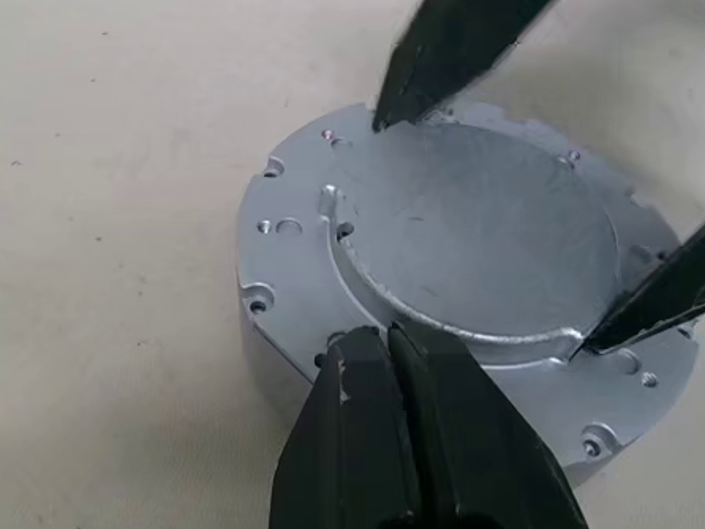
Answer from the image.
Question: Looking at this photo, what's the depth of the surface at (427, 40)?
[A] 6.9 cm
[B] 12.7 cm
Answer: B

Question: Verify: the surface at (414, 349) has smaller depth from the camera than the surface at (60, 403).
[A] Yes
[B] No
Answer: A

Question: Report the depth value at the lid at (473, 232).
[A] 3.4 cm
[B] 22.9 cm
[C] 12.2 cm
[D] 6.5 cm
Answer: C

